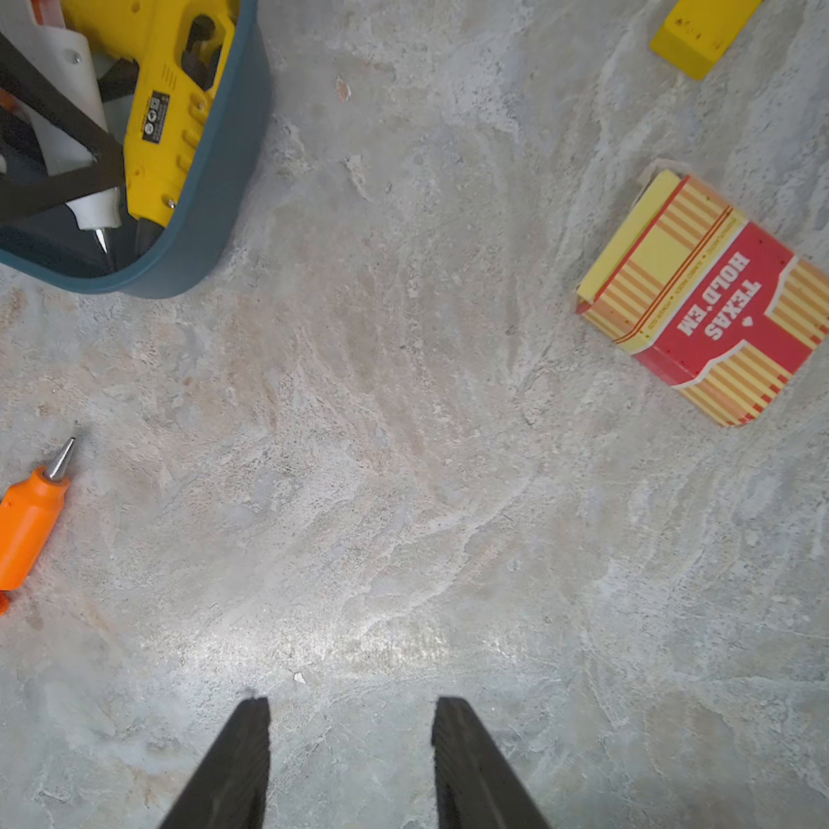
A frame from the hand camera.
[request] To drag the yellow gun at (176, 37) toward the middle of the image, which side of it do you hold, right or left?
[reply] right
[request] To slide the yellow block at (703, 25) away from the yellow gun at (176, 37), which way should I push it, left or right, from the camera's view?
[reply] right
